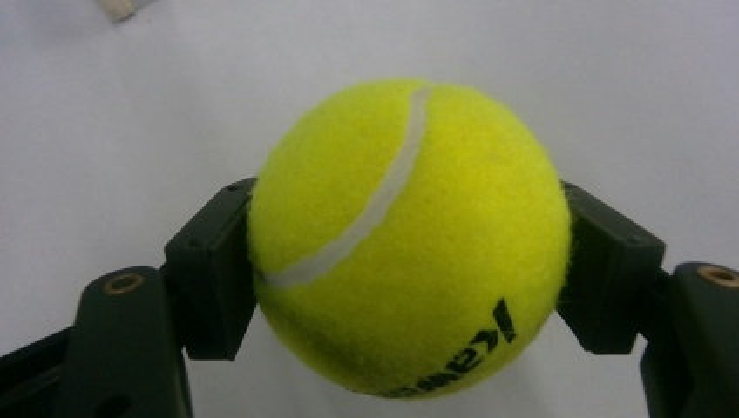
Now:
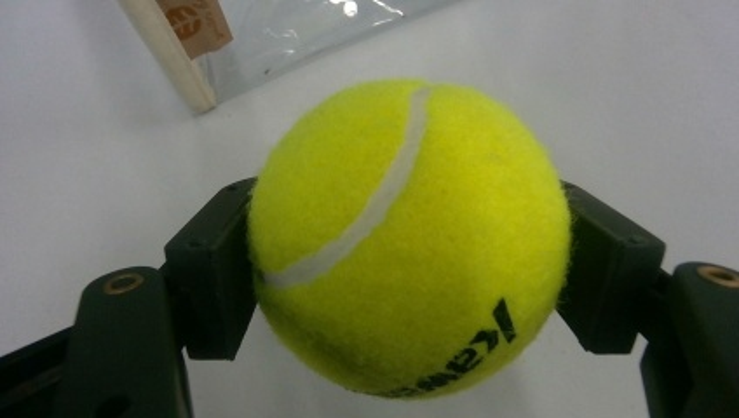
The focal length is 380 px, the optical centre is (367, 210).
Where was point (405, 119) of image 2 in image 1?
moved
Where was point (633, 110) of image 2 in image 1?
out of view
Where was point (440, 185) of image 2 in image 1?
moved
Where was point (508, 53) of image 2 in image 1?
out of view
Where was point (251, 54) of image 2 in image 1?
out of view
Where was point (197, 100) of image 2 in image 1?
[114, 6]
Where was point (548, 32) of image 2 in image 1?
out of view
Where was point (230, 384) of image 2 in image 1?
hidden
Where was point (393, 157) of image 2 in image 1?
moved
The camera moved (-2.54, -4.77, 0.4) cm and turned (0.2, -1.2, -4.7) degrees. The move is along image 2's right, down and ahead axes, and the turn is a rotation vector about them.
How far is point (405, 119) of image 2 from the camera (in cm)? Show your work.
In image 1: it moved, so can't triangulate
Depth by eye ~ 6.8 cm
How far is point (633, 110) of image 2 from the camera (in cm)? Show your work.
In image 1: out of view, so can't triangulate
Depth by eye ~ 14.7 cm
